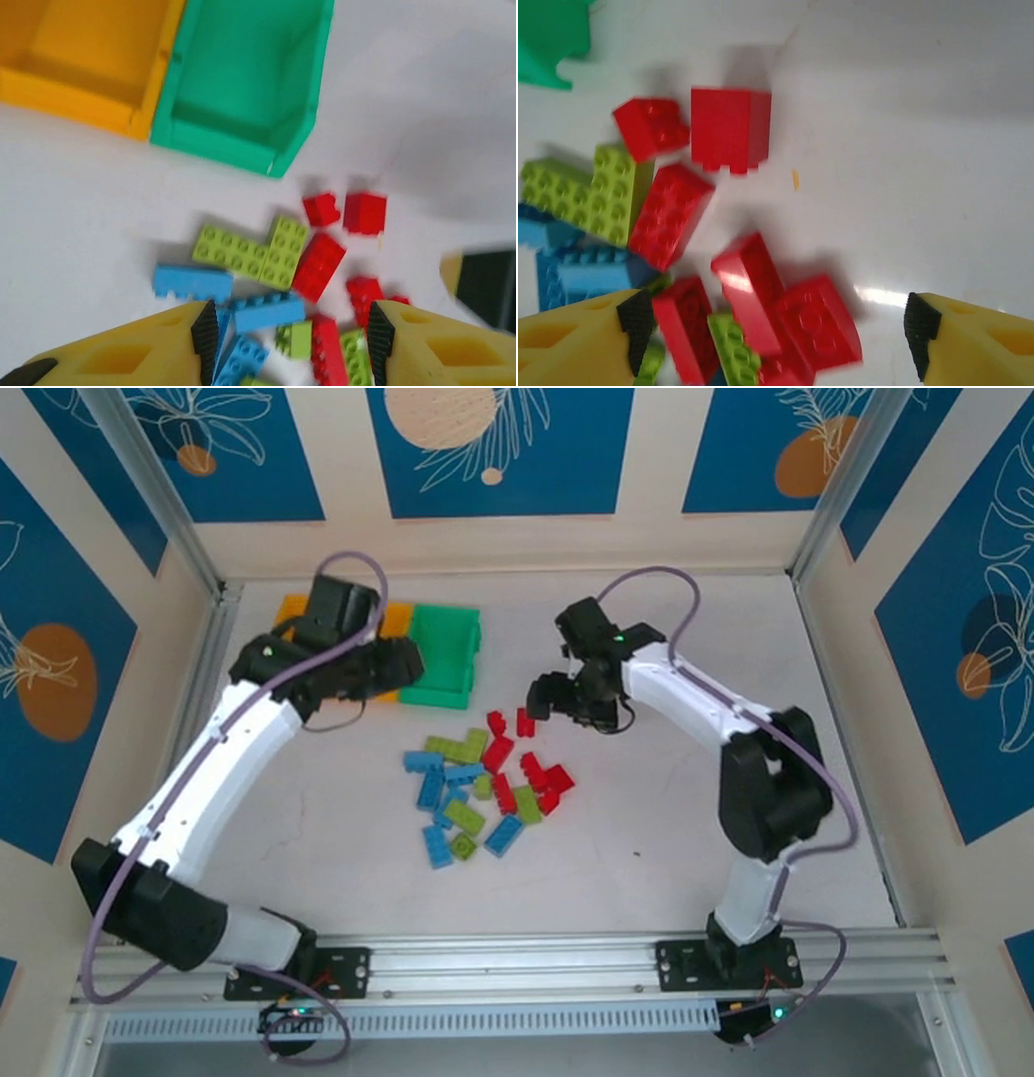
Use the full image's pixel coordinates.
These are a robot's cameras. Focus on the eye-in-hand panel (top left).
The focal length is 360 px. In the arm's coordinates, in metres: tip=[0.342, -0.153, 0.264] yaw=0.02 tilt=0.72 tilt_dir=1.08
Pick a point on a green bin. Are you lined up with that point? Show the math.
Green bin: at (253, 63)
Spot straight below the gripper: (186, 269)
Offset right in the image ~ 0.064 m
Offset up in the image ~ 0.204 m
Image right, in the arm's axes = (cos(yaw), sin(yaw)) = (cos(0.02), sin(0.02)) = (1.000, 0.020)
Image up, in the arm's axes = (-sin(yaw), cos(yaw)) = (-0.020, 1.000)
Move = offset right * image right + offset up * image up = 0.064 * (1.000, 0.020) + 0.204 * (-0.020, 1.000) = (0.060, 0.205) m
Goal = tip + move = (0.342, -0.153) + (0.060, 0.205) = (0.402, 0.052) m
Length of the move = sqrt(0.060**2 + 0.205**2) = 0.214 m
Lined up (within 0.02 m)? 0.214 >= 0.02, so no
